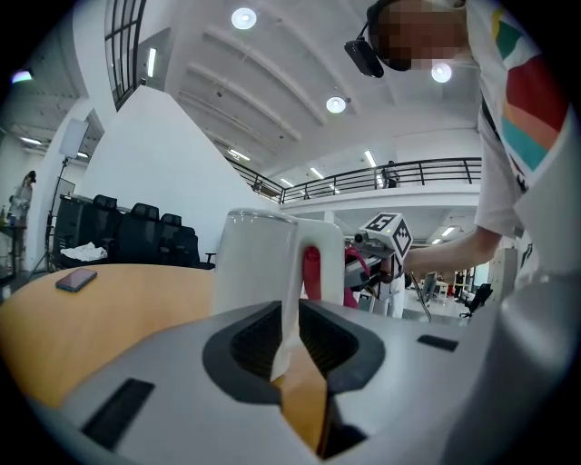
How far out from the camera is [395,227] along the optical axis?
0.206 metres

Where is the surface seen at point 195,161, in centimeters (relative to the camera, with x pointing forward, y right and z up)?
(245.3, -208.2, 155.9)

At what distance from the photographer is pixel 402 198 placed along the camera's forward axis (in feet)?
10.023

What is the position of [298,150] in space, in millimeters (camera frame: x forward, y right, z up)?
(6450, 377, 4230)

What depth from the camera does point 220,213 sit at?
3.030 m

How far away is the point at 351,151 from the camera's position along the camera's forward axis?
17.457ft

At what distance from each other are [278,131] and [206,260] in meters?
6.426

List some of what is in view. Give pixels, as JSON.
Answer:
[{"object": "kettle", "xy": [258, 264]}, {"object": "phone", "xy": [74, 280]}]

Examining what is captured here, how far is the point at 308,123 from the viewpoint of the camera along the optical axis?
5233 mm

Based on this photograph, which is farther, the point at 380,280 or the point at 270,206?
the point at 270,206

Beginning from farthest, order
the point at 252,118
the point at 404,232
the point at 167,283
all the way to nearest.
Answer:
the point at 252,118 > the point at 167,283 > the point at 404,232

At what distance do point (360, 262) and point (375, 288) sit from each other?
0.266ft

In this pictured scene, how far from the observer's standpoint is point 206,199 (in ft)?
8.976

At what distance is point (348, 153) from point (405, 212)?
3.855 metres

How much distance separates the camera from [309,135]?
5.844m

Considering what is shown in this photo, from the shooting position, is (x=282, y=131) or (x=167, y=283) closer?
(x=167, y=283)

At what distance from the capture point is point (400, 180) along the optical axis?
373.8 cm

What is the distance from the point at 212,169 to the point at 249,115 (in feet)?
14.339
